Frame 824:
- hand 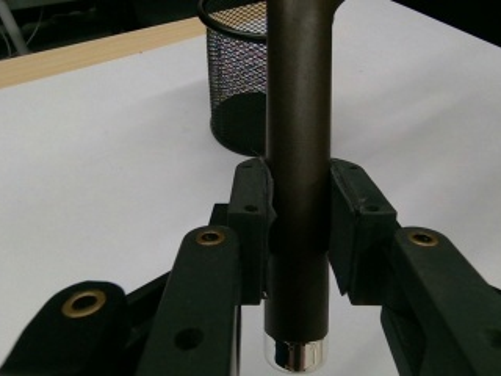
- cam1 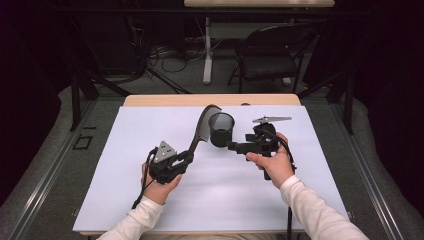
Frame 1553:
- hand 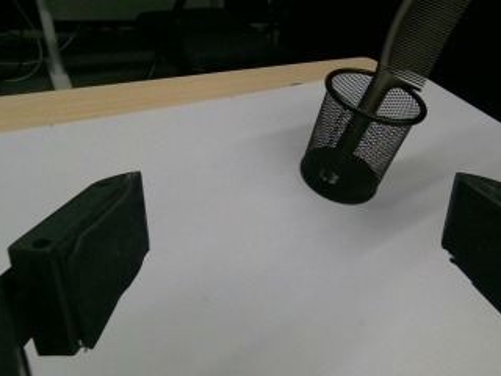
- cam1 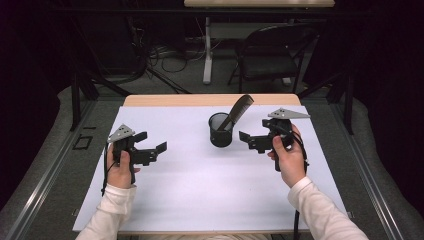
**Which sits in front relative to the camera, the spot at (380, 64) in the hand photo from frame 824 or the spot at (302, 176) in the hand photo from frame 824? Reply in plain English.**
The spot at (302, 176) in the hand photo from frame 824 is the nearer one.

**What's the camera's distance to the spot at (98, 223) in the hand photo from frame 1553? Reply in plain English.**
Depth: 7.4 cm.

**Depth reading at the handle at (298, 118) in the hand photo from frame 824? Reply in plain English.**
8.3 cm, roughly.

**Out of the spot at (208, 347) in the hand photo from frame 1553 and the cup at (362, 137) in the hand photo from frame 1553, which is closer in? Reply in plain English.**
The spot at (208, 347) in the hand photo from frame 1553 is the nearer one.

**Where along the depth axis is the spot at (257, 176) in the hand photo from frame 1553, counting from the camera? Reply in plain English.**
Looks like 33.5 cm.

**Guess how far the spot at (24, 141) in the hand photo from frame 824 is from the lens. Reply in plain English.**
The depth is 27.8 cm.

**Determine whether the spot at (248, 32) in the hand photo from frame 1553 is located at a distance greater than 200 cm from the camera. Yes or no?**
no

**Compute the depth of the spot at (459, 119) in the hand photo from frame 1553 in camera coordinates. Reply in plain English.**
50.4 cm, roughly.

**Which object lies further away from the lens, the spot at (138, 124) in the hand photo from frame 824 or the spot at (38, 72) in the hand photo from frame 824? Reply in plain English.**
The spot at (38, 72) in the hand photo from frame 824 is deeper.

